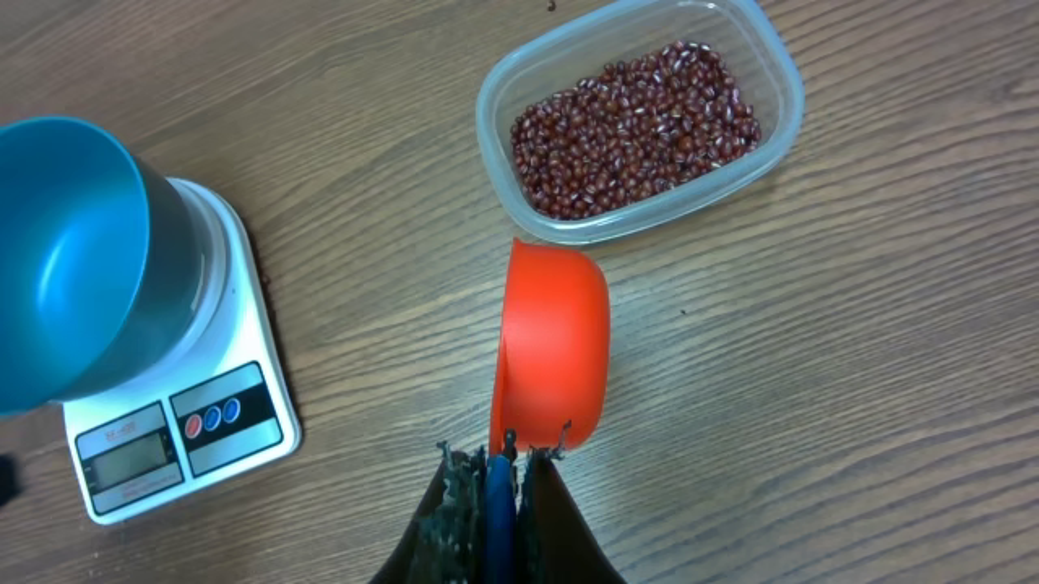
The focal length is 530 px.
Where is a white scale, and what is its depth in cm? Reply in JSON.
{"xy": [197, 422], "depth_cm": 33.6}
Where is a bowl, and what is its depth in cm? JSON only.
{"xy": [637, 25], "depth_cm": 29.0}
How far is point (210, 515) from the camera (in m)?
0.343
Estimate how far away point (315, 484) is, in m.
0.333
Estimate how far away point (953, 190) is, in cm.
30.1
